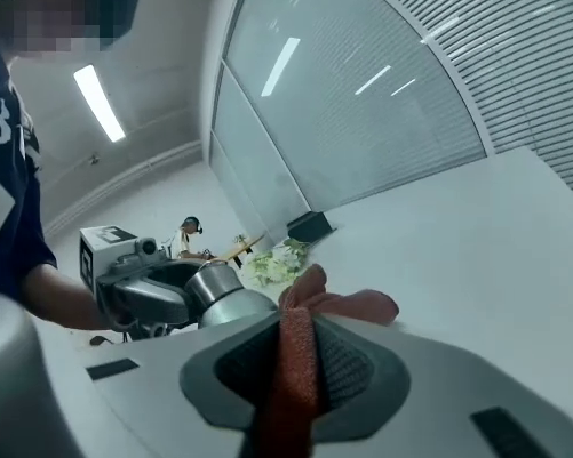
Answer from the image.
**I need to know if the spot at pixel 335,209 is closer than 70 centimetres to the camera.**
No

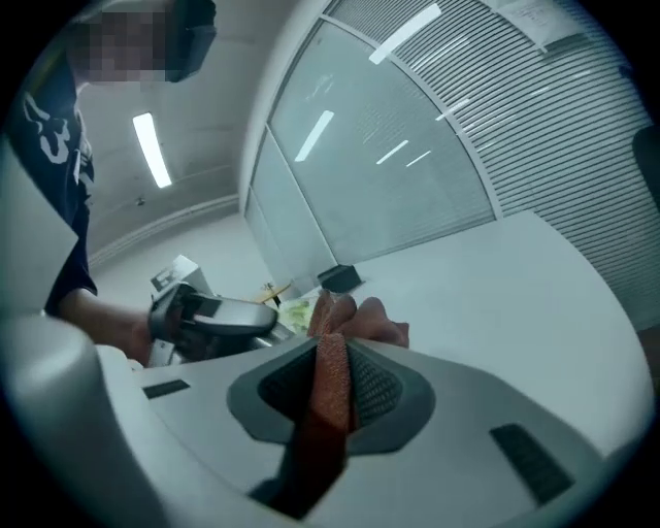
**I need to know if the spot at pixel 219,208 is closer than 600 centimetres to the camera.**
Yes

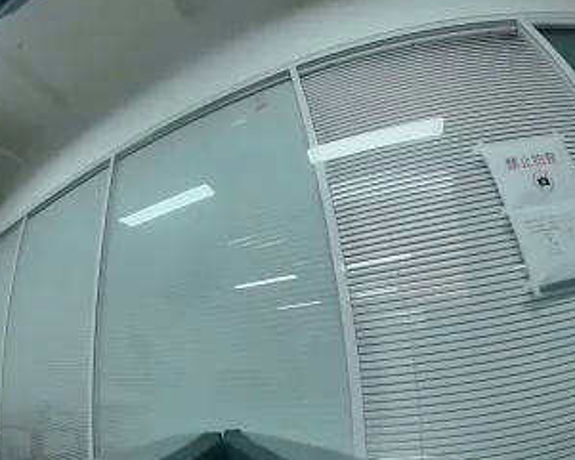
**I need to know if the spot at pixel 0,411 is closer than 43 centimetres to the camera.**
No

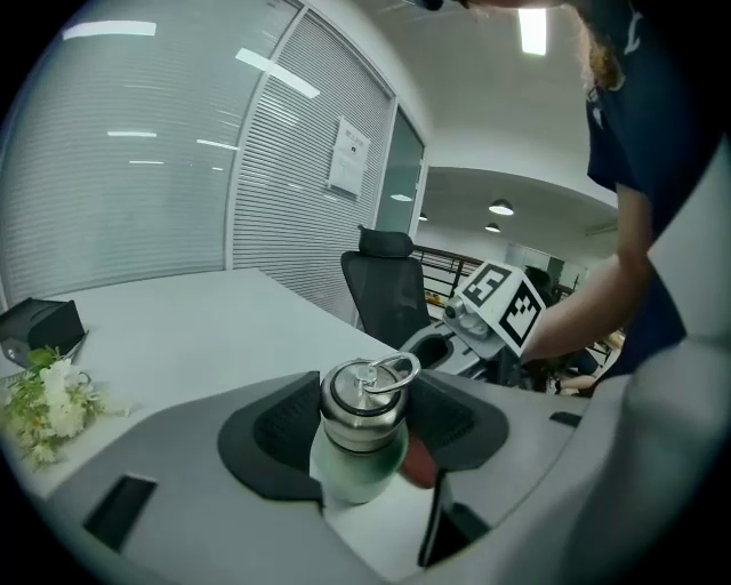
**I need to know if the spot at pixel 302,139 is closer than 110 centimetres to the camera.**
Yes

